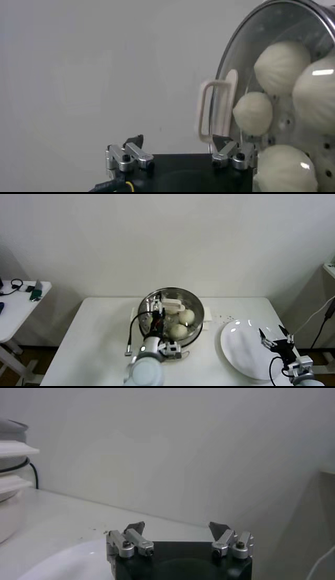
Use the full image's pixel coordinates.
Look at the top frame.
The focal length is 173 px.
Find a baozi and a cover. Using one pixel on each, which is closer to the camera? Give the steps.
Baozi: pixel (253, 114), depth ≈ 28.8 cm
Cover: pixel (245, 57), depth ≈ 32.4 cm
Depths: 28.8 < 32.4
Closer to the camera: baozi
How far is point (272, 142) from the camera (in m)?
0.28
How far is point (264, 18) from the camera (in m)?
0.25
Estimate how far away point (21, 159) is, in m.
0.52
